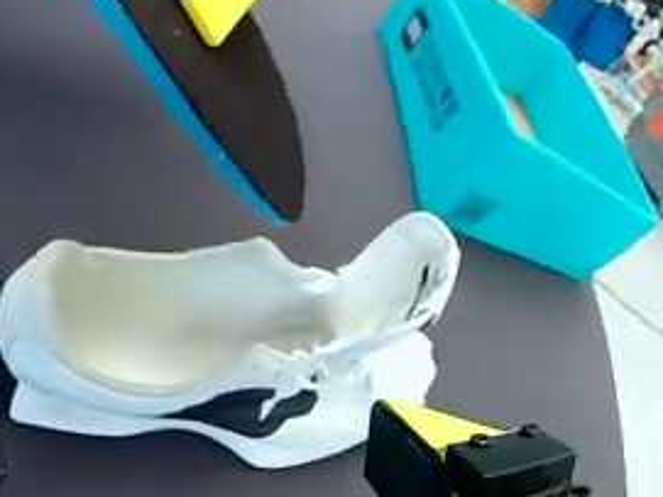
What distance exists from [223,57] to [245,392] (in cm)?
17.1

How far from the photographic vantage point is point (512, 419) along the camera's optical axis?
0.457 meters

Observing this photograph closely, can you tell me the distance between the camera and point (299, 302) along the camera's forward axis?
276mm

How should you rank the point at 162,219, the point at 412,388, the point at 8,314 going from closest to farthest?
1. the point at 8,314
2. the point at 412,388
3. the point at 162,219

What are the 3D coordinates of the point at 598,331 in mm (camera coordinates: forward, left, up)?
(619, -363, -111)

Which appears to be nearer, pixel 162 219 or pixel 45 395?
pixel 45 395

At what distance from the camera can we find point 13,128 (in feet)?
1.101

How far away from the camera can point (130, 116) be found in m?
0.402

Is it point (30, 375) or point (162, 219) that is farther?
point (162, 219)

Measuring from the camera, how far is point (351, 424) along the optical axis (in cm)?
30.5

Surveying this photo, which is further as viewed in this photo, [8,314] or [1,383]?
[1,383]

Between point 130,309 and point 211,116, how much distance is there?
174 mm

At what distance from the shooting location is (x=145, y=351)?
0.866 feet

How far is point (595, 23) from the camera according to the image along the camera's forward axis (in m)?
2.957

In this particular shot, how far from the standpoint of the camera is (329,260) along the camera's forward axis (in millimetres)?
431

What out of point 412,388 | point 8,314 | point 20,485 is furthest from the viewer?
point 412,388

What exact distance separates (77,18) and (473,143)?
0.411 meters

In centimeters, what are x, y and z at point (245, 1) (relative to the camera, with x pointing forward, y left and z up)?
(12.8, 2.0, 6.7)

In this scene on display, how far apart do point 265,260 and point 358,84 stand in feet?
1.347

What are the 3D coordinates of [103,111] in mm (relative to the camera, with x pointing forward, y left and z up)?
(391, 187, 116)

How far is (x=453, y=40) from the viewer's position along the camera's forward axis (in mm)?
538

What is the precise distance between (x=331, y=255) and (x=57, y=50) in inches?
12.33

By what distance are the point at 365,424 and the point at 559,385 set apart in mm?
317
